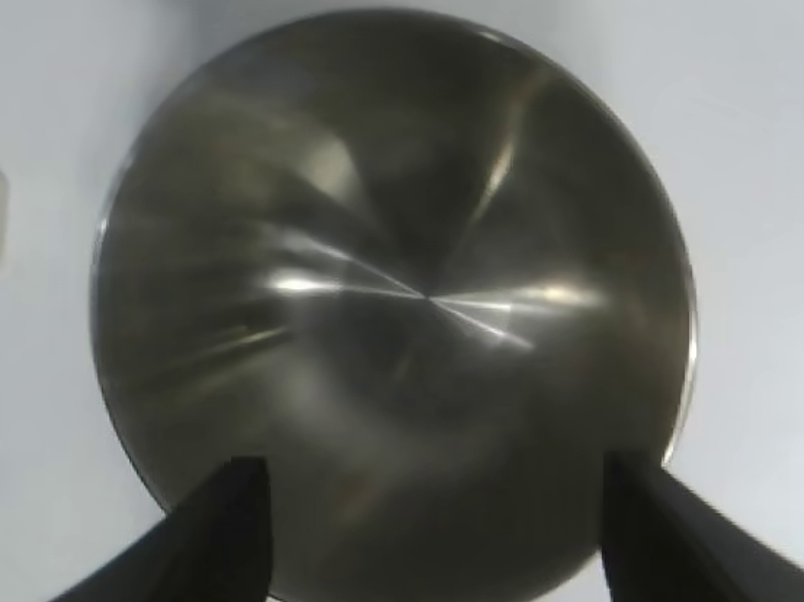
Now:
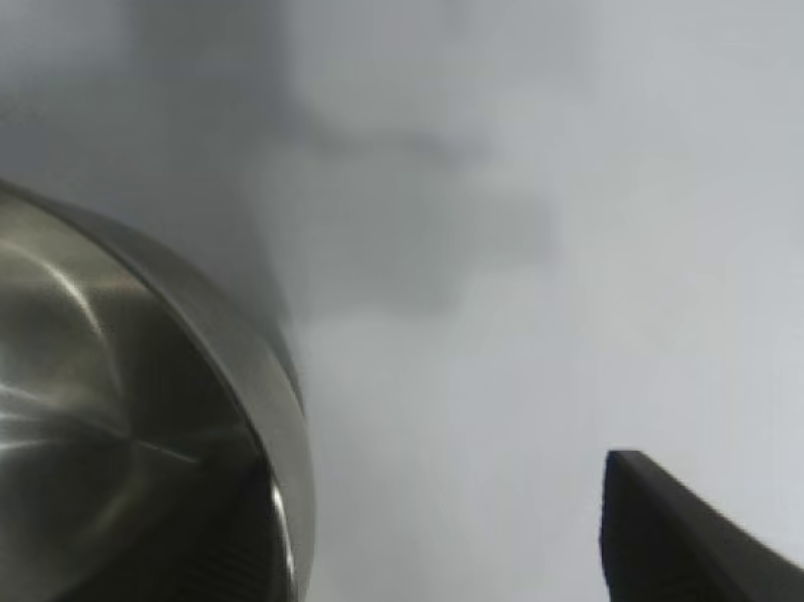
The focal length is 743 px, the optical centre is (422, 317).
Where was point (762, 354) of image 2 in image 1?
[693, 203]
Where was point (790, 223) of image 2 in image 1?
[714, 98]
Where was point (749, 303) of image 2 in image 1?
[683, 163]
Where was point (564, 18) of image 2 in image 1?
out of view
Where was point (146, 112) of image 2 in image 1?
[219, 23]
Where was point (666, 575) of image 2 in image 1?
on the gripper
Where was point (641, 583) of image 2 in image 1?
on the gripper
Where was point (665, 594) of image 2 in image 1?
on the gripper
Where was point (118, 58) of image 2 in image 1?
out of view
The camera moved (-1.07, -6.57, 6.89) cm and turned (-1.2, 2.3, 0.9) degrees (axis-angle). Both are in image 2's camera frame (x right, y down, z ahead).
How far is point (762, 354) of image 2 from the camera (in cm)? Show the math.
Same point in image 1: (693, 203)
Lens distortion: small
Without the rotation = (693, 203) rotated by (1.2, -2.3, -0.9) degrees = (659, 185)
Disparity in y = 185 - 354 = -169 px
Pixels from centre = 185 - 317 = -132 px
Depth = (focal length * move down - pixels from centre * move ahead) / disparity = (743 * (-6.57) - (-132) * 6.89) / (-169) = (-4881.51 - (-909.48)) / (-169) = -3972.03 / (-169) = 23.5 cm
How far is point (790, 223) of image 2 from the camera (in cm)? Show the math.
Same point in image 1: (714, 98)
Lens distortion: small
Without the rotation = (714, 98) rotated by (1.2, -2.3, -0.9) degrees = (678, 80)
Disparity in y = 80 - 223 = -143 px
Pixels from centre = 80 - 317 = -237 px
Depth = (focal length * move down - pixels from centre * move ahead) / disparity = (743 * (-6.57) - (-237) * 6.89) / (-143) = (-4881.51 - (-1632.93)) / (-143) = -3248.58 / (-143) = 22.7 cm
